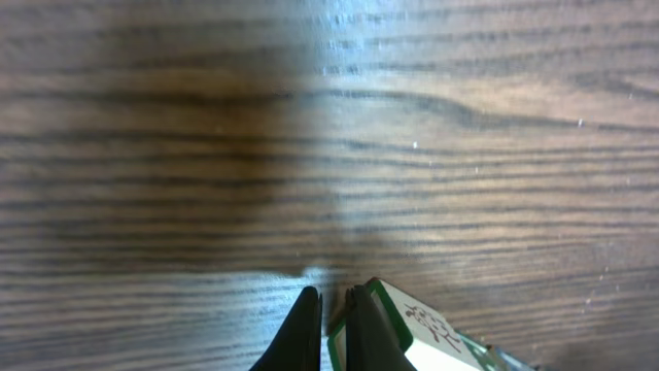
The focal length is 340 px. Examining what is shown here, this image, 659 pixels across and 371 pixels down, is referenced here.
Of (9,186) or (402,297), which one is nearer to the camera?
(9,186)

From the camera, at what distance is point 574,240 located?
4.87 inches

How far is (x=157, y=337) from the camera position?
0.340 ft

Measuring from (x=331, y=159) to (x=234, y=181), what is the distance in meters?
0.03

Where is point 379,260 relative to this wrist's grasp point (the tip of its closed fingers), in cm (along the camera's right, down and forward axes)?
(1.7, -0.9, 1.5)

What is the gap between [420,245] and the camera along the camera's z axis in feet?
0.37

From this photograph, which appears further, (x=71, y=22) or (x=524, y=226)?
(x=524, y=226)

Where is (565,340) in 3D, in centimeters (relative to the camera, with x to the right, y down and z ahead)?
(9.8, 6.5, 13.9)

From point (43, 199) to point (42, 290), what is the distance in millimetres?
27

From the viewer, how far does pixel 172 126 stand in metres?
0.09

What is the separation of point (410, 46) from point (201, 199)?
2.84 inches

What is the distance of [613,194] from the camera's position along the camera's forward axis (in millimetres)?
121

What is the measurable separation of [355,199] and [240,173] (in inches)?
1.37

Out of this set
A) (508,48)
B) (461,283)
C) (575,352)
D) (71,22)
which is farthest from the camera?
(575,352)

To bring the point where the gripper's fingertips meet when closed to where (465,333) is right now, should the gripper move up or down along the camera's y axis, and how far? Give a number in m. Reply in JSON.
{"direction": "down", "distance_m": 0.023}

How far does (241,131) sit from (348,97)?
0.101ft

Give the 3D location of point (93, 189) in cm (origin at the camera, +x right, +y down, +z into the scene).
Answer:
(-6.3, 0.1, 8.8)

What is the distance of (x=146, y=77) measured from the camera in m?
0.08

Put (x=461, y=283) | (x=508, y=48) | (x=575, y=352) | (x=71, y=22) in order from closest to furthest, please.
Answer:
(x=71, y=22) < (x=508, y=48) < (x=461, y=283) < (x=575, y=352)

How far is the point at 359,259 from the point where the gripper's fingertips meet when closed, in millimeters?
20

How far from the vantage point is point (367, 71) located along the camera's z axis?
92mm

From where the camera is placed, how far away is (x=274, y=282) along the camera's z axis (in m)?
0.11

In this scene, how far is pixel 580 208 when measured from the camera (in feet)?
0.39

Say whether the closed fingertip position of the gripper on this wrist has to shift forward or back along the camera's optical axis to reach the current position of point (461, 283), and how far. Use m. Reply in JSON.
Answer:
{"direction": "forward", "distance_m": 0.025}

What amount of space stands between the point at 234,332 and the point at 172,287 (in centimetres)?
2.5

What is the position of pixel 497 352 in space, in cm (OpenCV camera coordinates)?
(6.6, 6.6, 13.2)
